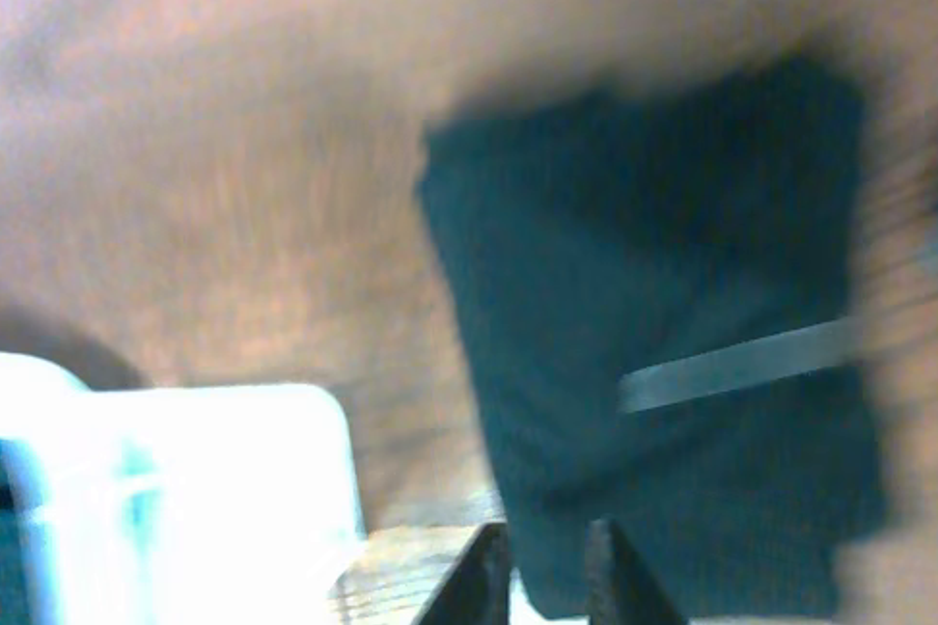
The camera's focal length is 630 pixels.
<question>if the hand moves 40 cm straight ahead, does it still fall short of the black cloth at x=637, y=220
[A] Yes
[B] No</question>
<answer>[B]</answer>
<question>Is it a move to the right to line the TCP up with the black cloth at x=637, y=220?
[A] Yes
[B] No</question>
<answer>[A]</answer>
